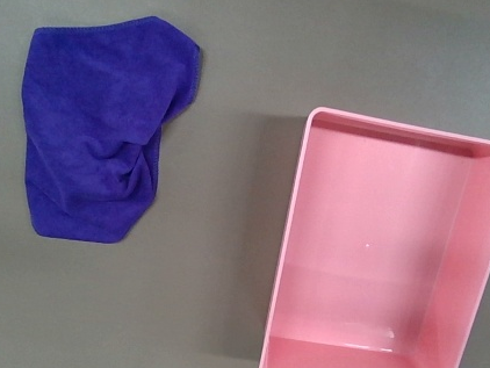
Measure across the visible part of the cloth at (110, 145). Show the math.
True size ≈ 25.8 cm
Edges: (110, 26), (110, 242)
Apparent size = 242 - 26 = 216 px
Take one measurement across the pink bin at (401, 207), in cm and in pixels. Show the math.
True size ≈ 25.1 cm
Edges: (283, 241), (486, 282)
Apparent size = √((486 - 283)² + (282 - 241)²) = 207 px
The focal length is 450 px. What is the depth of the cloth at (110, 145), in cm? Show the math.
Depth = focal length · true size / apparent size = 450 · 25.8 / 216 = 53.8 cm
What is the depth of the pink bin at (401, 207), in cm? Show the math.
Depth = focal length · true size / apparent size = 450 · 25.1 / 207 = 54.6 cm
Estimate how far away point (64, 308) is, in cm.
61.2
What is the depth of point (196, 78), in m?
0.530
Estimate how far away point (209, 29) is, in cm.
51.7
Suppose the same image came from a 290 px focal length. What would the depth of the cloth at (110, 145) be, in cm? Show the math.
Depth = focal length · true size / apparent size = 290 · 25.8 / 216 = 34.6 cm
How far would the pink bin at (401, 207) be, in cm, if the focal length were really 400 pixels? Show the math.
Depth = focal length · true size / apparent size = 400 · 25.1 / 207 = 48.5 cm
